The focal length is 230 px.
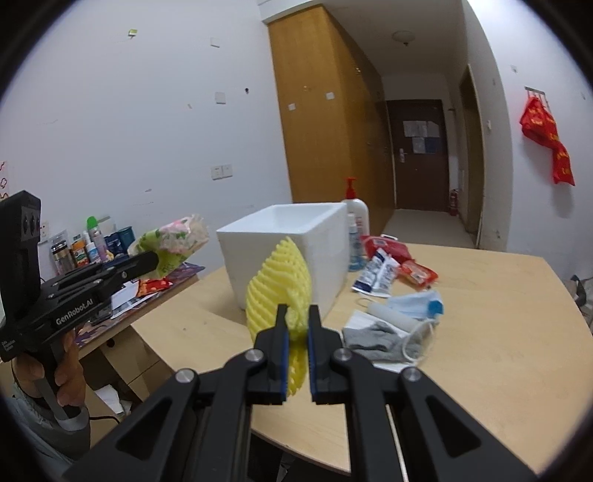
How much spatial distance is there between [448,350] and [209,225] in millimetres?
1346

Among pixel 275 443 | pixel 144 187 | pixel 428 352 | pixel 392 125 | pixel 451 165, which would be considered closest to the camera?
pixel 275 443

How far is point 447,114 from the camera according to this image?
8.856 feet

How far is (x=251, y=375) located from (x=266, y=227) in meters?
0.415

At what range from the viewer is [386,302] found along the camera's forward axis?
0.355 m

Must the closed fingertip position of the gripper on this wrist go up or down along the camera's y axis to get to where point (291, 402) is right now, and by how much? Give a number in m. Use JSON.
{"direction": "down", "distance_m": 0.140}

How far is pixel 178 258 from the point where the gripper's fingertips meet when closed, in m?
0.133

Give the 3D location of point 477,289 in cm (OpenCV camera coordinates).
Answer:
(36.3, 7.4, 34.5)

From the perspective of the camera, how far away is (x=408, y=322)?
0.998 ft

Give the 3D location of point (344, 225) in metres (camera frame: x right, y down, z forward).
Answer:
(0.086, -0.049, 0.410)

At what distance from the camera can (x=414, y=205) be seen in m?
3.715

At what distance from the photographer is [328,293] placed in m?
0.367

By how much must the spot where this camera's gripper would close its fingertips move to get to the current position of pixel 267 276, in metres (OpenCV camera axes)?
(-0.019, -0.022, 0.007)

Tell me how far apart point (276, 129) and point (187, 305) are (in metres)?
1.751

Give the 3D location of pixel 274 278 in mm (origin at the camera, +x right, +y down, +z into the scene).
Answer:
(-13, 15, 130)

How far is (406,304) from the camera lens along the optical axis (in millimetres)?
335

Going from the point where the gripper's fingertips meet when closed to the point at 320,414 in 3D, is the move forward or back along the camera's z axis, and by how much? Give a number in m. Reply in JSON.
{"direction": "forward", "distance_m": 0.076}

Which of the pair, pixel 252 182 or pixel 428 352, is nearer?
pixel 428 352

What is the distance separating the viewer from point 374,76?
249.2 cm

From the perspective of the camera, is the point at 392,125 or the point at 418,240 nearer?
the point at 418,240

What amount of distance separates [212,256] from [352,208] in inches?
42.12

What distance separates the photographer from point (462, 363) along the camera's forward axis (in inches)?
8.47

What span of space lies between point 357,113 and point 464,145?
189.0 centimetres

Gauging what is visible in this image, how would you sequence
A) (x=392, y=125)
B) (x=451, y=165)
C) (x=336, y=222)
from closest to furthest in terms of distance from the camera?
(x=336, y=222) < (x=451, y=165) < (x=392, y=125)

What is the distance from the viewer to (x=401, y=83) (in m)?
2.879

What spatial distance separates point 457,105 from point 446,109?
627 mm

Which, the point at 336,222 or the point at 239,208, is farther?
the point at 239,208
